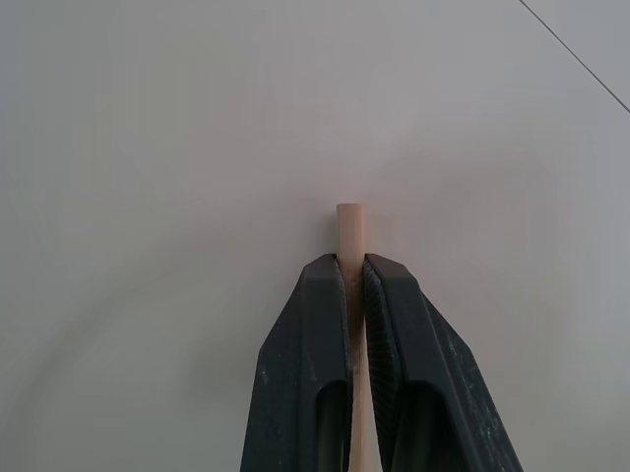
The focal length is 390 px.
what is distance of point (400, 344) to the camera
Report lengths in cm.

6.4 cm

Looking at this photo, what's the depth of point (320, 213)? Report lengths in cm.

11.8 cm

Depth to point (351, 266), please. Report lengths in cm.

9.5 cm

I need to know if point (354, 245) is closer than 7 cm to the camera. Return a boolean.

false

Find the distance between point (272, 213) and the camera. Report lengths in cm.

11.7 cm

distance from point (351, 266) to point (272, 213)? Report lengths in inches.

1.3 in

